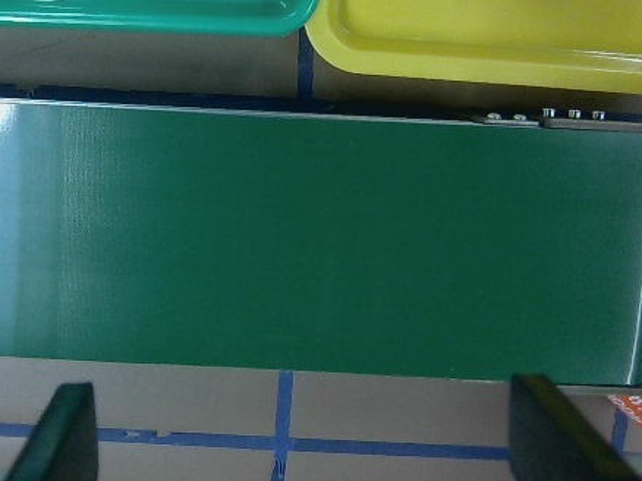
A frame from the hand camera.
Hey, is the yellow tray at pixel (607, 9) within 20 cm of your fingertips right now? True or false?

false

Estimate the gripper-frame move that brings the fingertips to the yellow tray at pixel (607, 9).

21.7 cm to the right, 11.5 cm up, 28.9 cm forward

